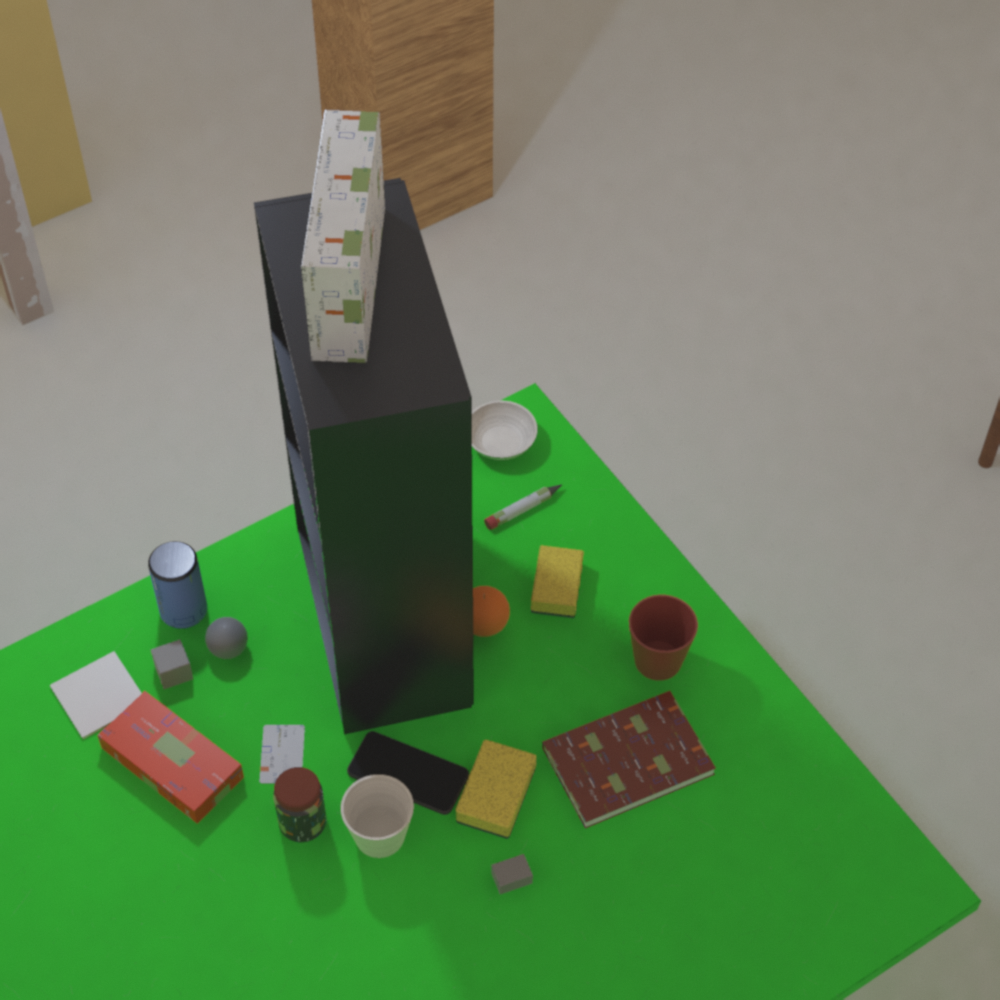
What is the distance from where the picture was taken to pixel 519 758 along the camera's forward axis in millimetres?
2473

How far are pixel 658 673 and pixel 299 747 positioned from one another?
486 millimetres

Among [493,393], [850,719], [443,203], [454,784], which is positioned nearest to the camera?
[454,784]

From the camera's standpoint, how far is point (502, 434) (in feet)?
9.284

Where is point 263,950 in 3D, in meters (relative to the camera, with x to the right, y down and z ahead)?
(-0.290, 0.552, 2.351)

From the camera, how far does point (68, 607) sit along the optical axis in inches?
133.92

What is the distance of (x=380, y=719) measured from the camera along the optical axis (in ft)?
8.278

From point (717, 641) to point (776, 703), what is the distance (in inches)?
4.78

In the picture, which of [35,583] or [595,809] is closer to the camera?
[595,809]

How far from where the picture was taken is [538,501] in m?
2.746

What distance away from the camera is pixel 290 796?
2.368 metres

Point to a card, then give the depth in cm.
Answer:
[280, 750], 251.6 cm

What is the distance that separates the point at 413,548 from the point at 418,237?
359 mm

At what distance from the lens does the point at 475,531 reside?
2.730 meters

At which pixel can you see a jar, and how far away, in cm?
[299,804], 236.1 cm

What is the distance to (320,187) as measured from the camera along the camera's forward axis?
2021 mm

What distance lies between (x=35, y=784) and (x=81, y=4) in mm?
2445

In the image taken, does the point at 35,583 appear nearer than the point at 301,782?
No

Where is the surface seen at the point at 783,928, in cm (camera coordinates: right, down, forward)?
(35.1, 53.0, 237.3)
